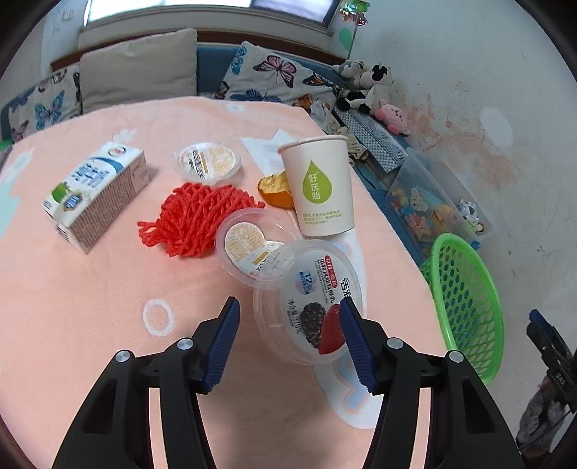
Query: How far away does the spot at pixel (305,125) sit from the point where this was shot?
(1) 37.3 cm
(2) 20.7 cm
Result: (1) 37.3 cm
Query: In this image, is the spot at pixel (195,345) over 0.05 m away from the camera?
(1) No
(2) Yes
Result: (2) Yes
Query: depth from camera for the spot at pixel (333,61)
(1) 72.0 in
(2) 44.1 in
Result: (2) 44.1 in
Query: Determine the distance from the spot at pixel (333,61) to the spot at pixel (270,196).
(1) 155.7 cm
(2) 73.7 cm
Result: (1) 155.7 cm
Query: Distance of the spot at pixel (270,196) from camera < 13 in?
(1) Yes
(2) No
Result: (1) Yes
